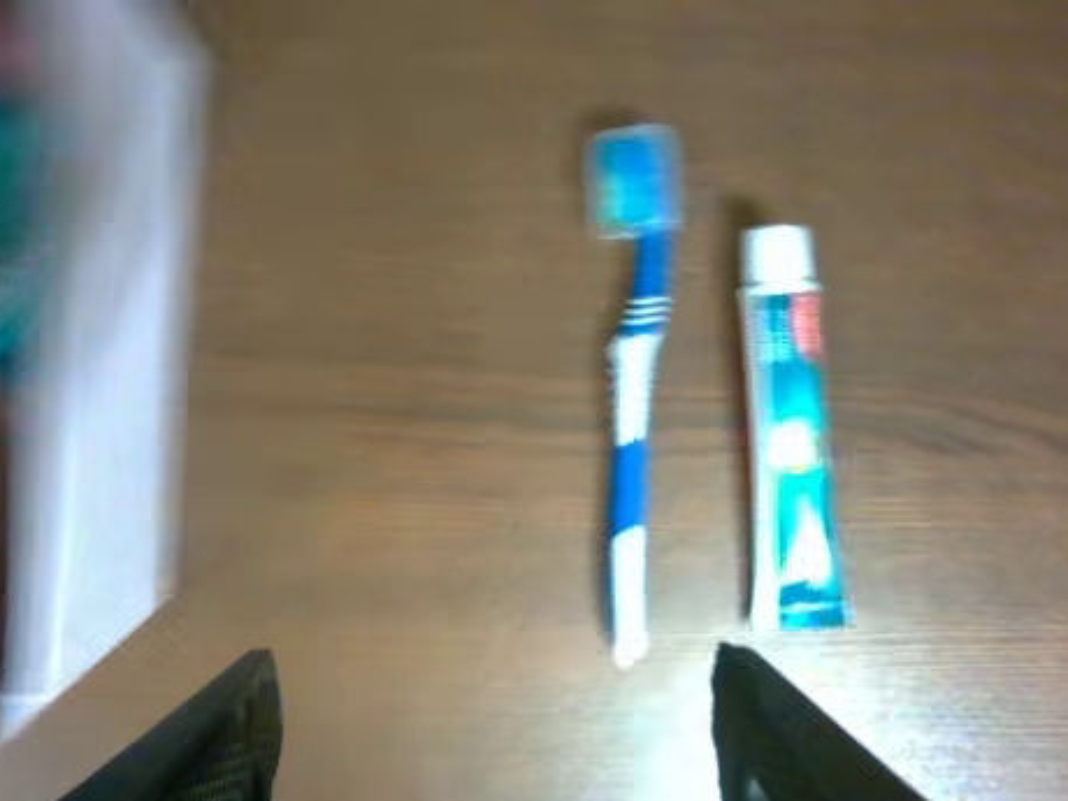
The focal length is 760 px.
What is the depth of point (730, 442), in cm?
27.6
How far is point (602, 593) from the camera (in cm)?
27.6
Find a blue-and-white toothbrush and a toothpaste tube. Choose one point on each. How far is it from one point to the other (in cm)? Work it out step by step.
Blue-and-white toothbrush: pixel (630, 395), depth ≈ 26.2 cm
Toothpaste tube: pixel (792, 430), depth ≈ 25.8 cm
Gap across the image ≈ 5.7 cm
Depth gap = 26.2 − 25.8 = 0.4 cm
Straight-line distance = √(gap across the image² + depth gap²) = √(5.7² + 0.4²) = 5.7 cm
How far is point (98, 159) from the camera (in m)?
0.193
